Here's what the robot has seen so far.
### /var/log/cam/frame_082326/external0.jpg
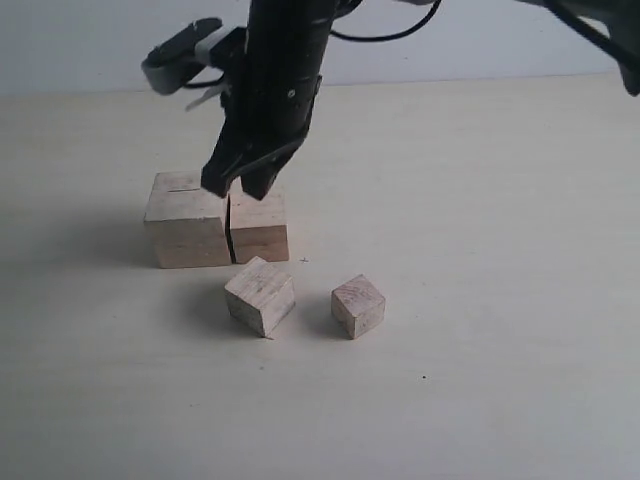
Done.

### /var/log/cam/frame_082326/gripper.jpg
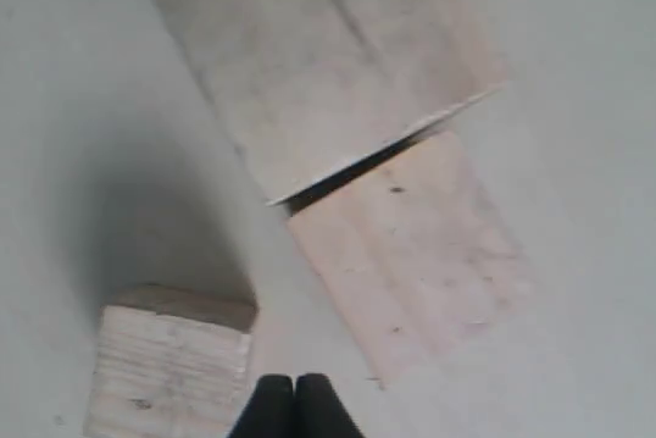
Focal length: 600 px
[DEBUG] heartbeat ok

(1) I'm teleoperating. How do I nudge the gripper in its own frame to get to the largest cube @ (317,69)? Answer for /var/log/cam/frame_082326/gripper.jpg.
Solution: right 0.9 cm, up 6.1 cm and forward 7.3 cm
